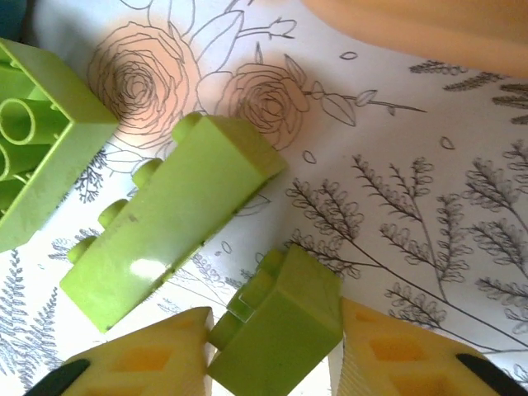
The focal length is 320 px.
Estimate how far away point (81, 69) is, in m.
0.107
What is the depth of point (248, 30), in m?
0.093
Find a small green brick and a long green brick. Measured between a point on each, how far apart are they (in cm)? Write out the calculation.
Small green brick: pixel (285, 318), depth ≈ 7.4 cm
Long green brick: pixel (173, 231), depth ≈ 7.5 cm
Difference in the image plane ≈ 3.3 cm
Depth difference = 7.5 − 7.4 = 0.1 cm
Distance = √(difference in the image plane² + depth difference²) = √(3.3² + 0.1²) = 3.3 cm
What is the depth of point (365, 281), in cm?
10.0
